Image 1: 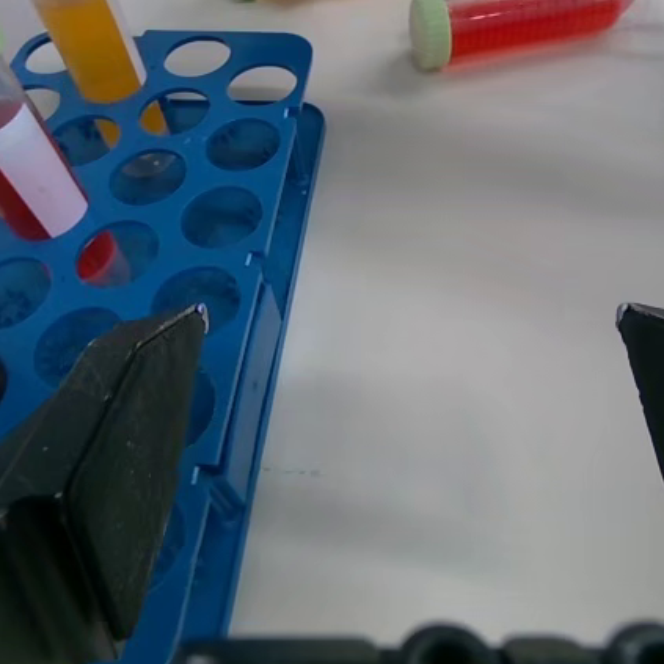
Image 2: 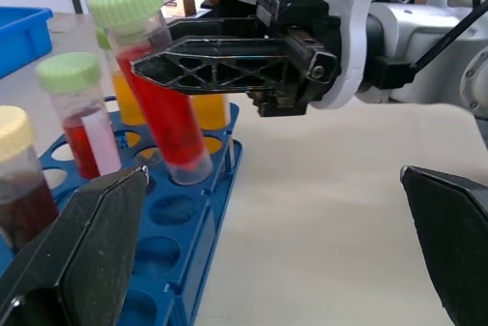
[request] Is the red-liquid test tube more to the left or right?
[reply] Left.
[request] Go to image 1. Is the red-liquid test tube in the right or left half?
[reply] Right.
